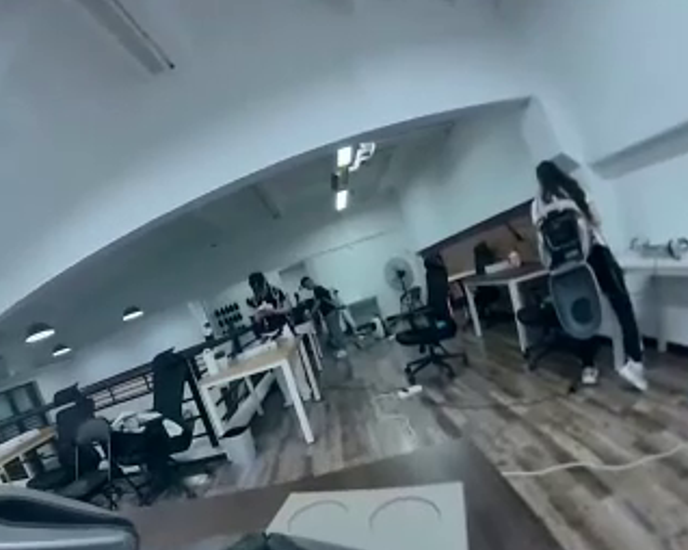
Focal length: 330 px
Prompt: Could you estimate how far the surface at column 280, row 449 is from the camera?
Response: ~7.3 feet

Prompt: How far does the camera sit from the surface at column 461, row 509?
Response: ~0.9 feet

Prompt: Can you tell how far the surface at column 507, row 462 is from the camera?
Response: ~4.7 feet

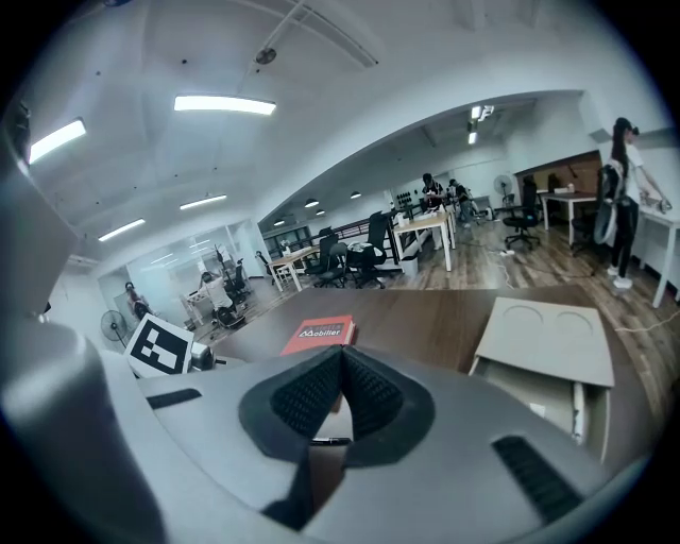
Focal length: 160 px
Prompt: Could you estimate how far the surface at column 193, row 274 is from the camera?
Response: ~11.4 feet

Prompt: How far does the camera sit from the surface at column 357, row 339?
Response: ~1.3 feet

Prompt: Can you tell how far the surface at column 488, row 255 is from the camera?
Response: ~6.4 feet

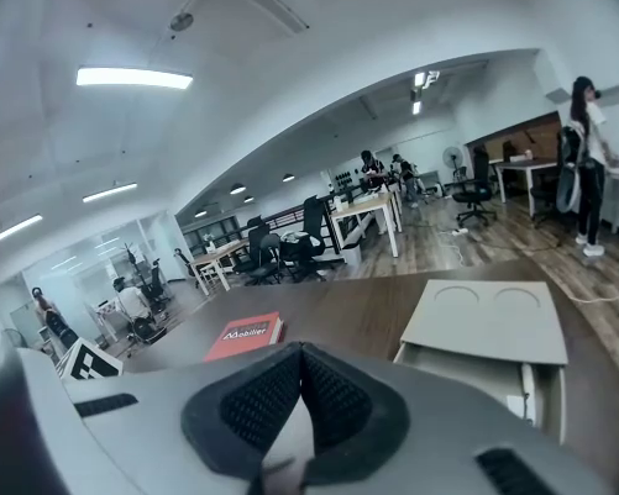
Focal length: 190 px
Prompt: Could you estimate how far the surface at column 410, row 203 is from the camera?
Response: ~16.1 feet

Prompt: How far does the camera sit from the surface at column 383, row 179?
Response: ~9.9 feet

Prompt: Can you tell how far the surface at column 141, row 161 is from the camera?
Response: ~10.9 feet

